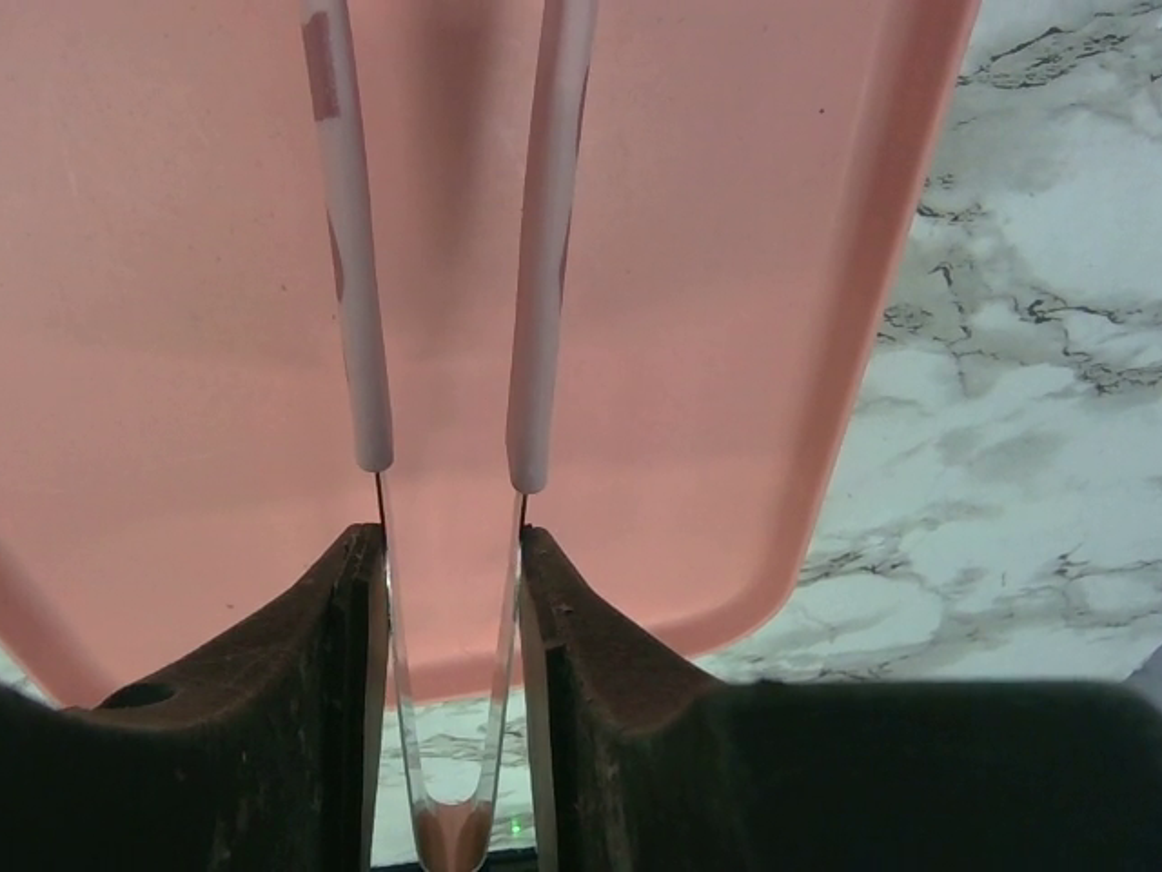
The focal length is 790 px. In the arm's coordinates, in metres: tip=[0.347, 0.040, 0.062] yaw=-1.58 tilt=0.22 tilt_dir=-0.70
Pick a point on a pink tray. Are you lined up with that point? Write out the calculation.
Pink tray: at (20, 271)
Going straight down, the gripper lands at: (433, 399)
Error right in the picture ~ -0.076 m
Error up in the picture ~ 0.041 m
Picture right, in the arm's axes = (cos(yaw), sin(yaw)) = (cos(-1.58), sin(-1.58)) = (-0.009, -1.000)
Picture up, in the arm's axes = (-sin(yaw), cos(yaw)) = (1.000, -0.009)
Move = error right * picture right + error up * picture up = -0.076 * (-0.009, -1.000) + 0.041 * (1.000, -0.009) = (0.042, 0.076) m
Goal = tip + move = (0.347, 0.040) + (0.042, 0.076) = (0.389, 0.116) m
Length of the move = sqrt(0.042**2 + 0.076**2) = 0.087 m
Lined up (within 0.02 m)? 0.087 >= 0.02, so no
